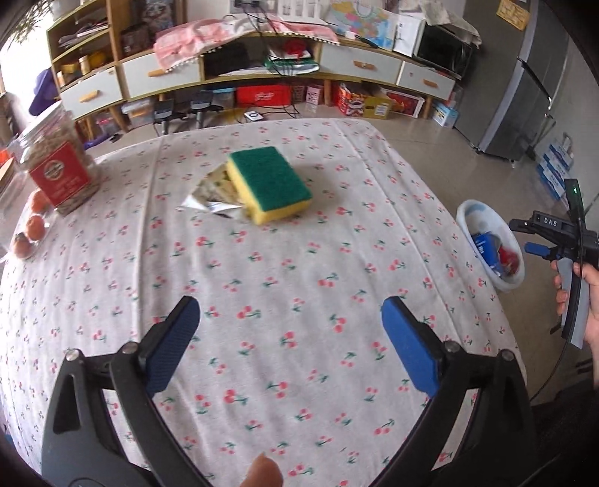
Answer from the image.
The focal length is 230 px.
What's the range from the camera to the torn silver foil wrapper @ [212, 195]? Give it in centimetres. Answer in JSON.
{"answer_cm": 23.9}
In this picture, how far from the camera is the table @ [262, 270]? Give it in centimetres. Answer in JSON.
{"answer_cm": 21.1}
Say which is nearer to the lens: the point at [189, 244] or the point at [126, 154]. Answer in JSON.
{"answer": "point at [189, 244]"}
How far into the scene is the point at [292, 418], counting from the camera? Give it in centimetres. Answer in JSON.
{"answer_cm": 13.8}
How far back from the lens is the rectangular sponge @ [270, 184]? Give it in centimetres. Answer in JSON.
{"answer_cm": 22.2}
